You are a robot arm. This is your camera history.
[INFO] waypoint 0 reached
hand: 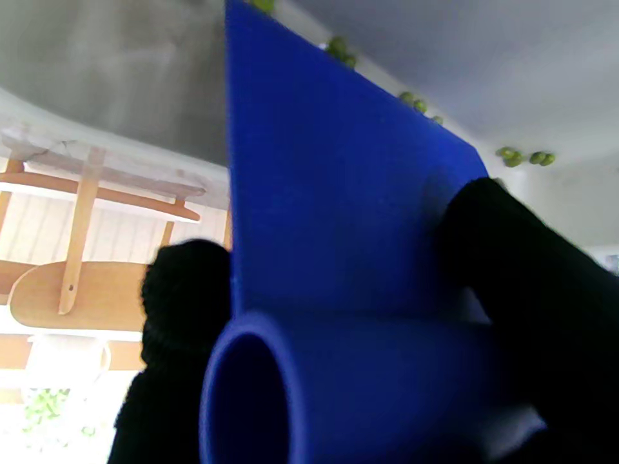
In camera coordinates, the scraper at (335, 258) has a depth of 68 millimetres.
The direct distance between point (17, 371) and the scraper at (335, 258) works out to 274 millimetres.
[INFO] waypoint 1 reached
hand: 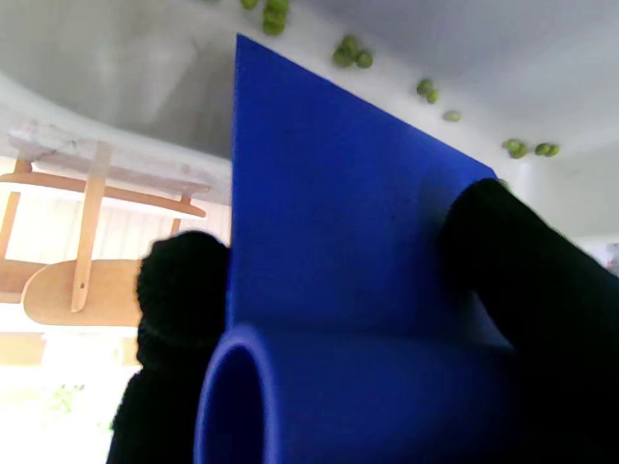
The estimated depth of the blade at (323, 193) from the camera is 74 millimetres.
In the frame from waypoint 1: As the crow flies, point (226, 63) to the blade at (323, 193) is 54 millimetres.
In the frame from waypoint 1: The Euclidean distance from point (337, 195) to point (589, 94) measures 102 millimetres.
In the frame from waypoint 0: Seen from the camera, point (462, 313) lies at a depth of 82 millimetres.
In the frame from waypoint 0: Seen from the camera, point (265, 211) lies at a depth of 64 millimetres.
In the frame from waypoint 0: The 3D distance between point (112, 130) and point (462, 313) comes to 98 millimetres.
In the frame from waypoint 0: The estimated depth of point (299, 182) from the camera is 72 millimetres.
